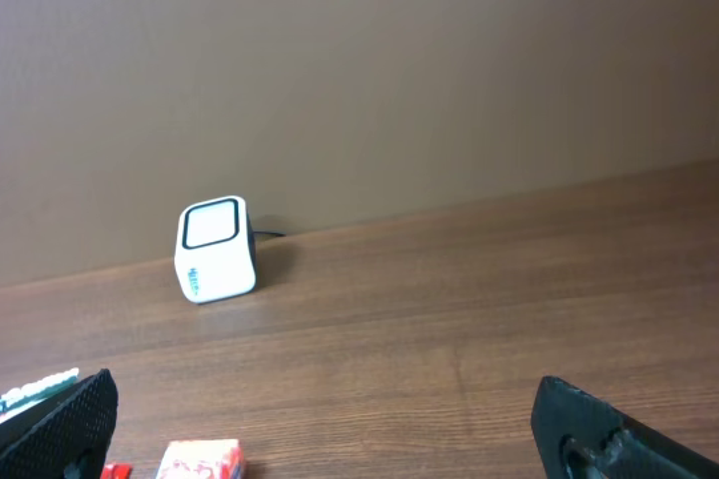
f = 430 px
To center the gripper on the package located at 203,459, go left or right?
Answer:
Confirmed: left.
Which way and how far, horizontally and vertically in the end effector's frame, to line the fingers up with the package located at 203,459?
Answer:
Go 0.075 meters to the left and 0.161 meters down.
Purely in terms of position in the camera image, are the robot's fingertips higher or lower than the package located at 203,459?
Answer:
In the camera image, the robot's fingertips appear higher than the package located at 203,459.
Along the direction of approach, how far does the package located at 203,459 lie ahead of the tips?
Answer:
Approx. 0.110 meters.
